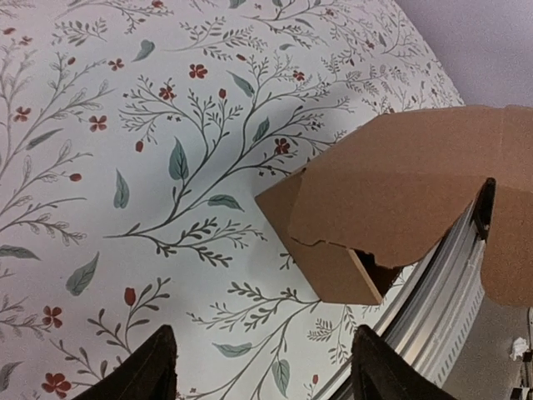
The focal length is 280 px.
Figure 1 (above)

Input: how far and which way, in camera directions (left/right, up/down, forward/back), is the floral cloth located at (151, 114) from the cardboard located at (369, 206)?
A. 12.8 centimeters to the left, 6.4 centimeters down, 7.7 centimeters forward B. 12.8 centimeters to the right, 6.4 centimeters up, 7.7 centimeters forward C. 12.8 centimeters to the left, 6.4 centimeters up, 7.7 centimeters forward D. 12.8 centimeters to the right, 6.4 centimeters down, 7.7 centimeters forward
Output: C
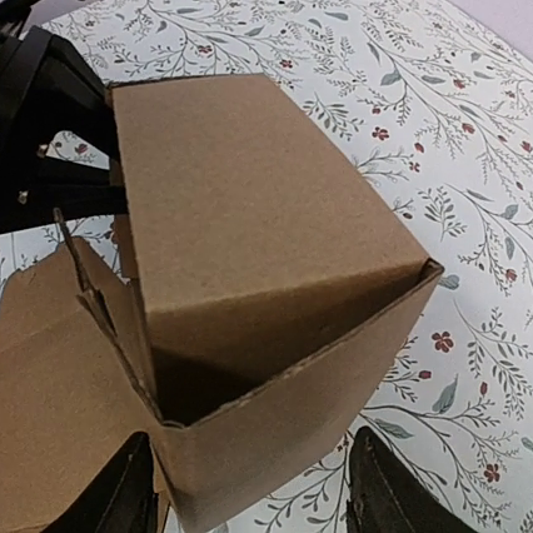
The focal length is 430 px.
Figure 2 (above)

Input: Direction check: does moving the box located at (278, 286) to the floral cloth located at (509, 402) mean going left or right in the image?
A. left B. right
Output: B
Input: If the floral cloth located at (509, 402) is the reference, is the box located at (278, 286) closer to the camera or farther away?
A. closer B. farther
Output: A
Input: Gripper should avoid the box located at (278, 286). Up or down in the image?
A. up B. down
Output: B
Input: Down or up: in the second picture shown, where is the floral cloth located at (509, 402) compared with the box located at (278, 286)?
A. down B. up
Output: A
